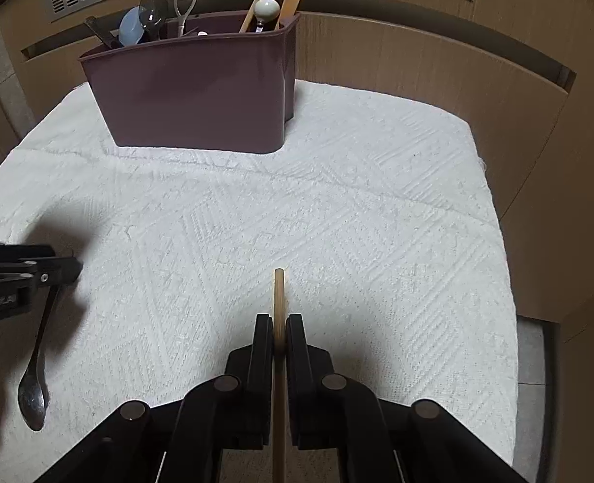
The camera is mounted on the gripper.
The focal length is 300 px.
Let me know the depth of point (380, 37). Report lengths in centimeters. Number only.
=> 26.1
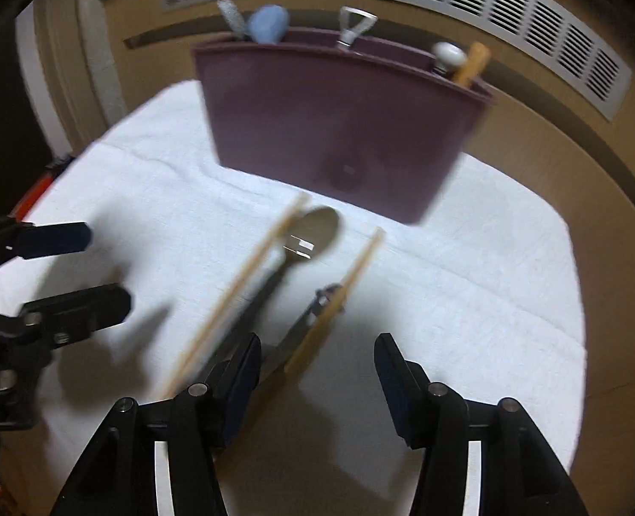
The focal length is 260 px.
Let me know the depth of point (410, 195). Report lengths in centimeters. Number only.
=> 15.4
